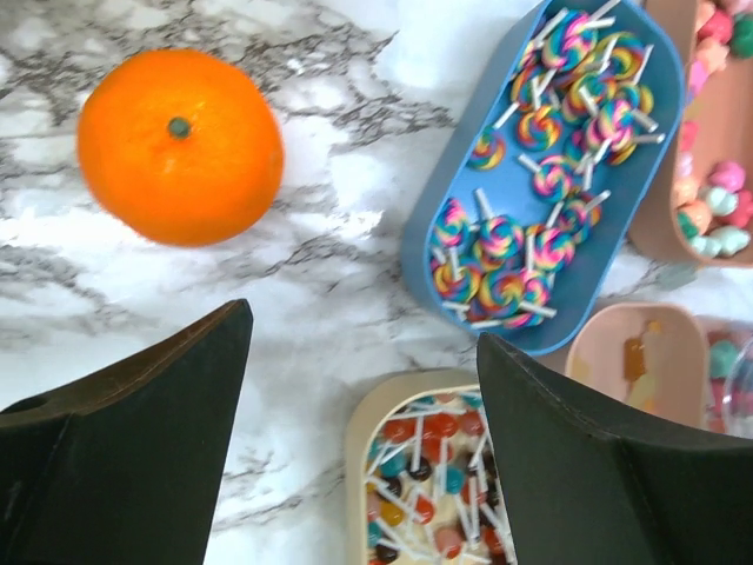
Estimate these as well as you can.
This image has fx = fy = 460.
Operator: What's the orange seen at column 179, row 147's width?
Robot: approx. 7.1 centimeters
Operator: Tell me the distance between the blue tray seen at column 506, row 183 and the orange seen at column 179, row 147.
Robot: approx. 17.7 centimeters
